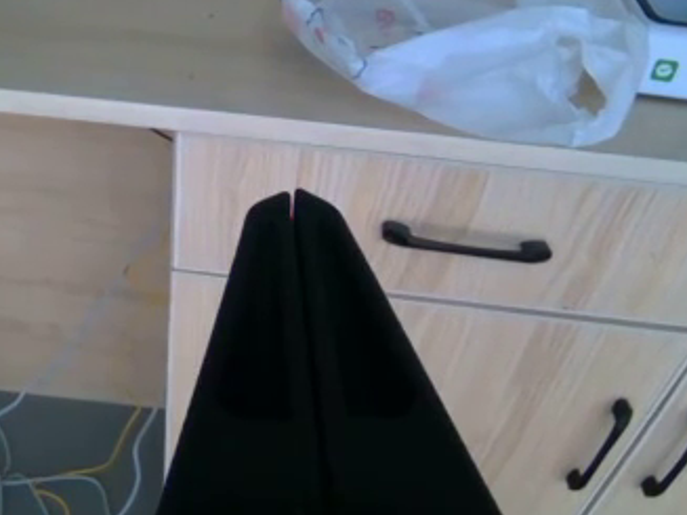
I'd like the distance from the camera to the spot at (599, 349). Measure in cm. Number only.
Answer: 65.5
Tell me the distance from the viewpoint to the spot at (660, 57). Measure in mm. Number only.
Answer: 609
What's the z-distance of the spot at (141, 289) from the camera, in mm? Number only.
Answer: 1266
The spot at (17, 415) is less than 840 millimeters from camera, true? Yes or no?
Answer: No
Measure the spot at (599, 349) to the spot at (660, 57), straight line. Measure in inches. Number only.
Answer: 10.1
